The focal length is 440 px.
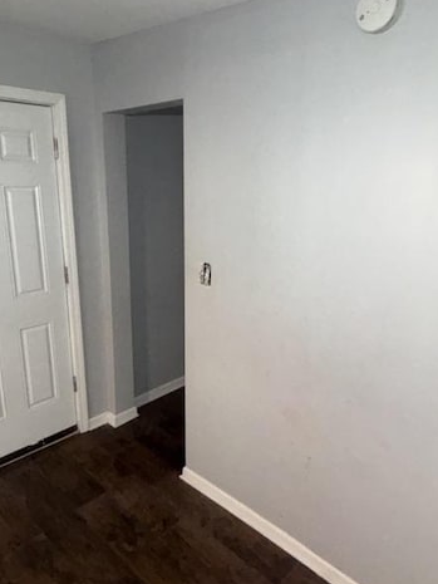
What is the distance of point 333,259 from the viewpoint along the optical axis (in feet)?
5.33

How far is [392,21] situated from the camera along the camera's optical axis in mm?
1357

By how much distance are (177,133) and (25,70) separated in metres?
1.09

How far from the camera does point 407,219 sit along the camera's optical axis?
4.67 feet

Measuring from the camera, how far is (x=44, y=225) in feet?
7.99

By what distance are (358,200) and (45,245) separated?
1739 millimetres

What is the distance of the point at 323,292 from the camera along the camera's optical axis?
5.50ft

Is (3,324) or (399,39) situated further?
(3,324)

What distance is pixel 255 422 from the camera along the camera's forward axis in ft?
6.71

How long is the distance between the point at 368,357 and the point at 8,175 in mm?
1948

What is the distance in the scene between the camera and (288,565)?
6.35ft

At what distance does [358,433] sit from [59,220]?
1913mm

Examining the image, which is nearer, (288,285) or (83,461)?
(288,285)

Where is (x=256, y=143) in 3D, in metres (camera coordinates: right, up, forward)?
(0.15, 0.60, 1.78)

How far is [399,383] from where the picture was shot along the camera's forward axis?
152 centimetres

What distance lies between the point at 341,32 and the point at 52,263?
1864mm

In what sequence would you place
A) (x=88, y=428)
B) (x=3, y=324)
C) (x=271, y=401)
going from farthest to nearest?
(x=88, y=428) → (x=3, y=324) → (x=271, y=401)

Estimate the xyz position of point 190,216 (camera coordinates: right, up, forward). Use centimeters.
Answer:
(-14, 36, 211)

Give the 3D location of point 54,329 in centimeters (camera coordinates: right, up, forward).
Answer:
(-99, -22, 262)

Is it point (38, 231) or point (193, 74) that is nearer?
point (193, 74)

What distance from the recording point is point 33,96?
225cm

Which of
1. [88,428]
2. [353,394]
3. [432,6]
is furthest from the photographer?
[88,428]

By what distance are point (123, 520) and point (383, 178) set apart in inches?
75.9
